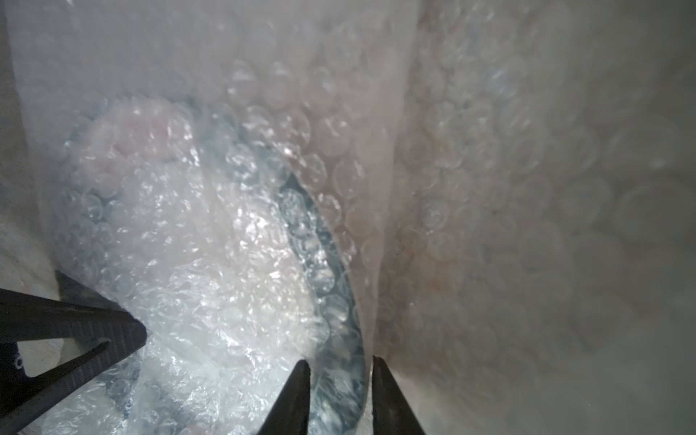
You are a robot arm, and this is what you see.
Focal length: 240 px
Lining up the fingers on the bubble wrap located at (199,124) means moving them 48 mm to the left and 79 mm up.
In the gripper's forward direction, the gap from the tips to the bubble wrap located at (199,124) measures 24 mm.
